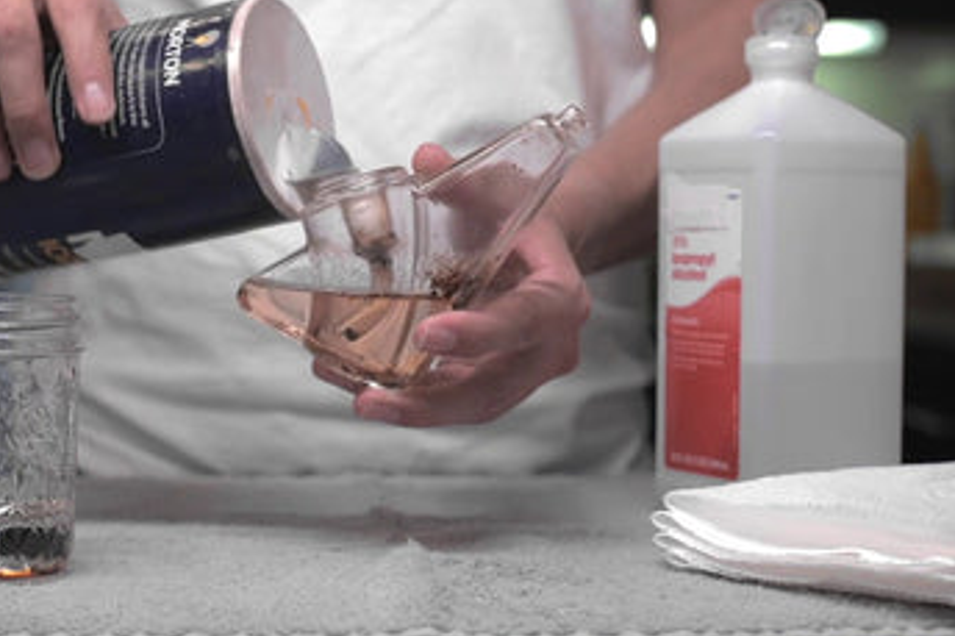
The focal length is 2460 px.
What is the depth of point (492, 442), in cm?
118.6
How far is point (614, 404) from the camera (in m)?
1.218
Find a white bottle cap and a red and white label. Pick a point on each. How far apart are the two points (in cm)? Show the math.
White bottle cap: pixel (787, 37), depth ≈ 99.6 cm
Red and white label: pixel (700, 326), depth ≈ 100.0 cm
Difference across the image ≈ 12.2 cm
Depth difference = 100.0 − 99.6 = 0.4 cm
Distance = √(difference across the image² + depth difference²) = √(12.2² + 0.4²) = 12.2 cm
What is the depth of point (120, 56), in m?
0.926
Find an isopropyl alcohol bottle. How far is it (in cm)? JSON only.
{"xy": [778, 273], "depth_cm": 97.6}
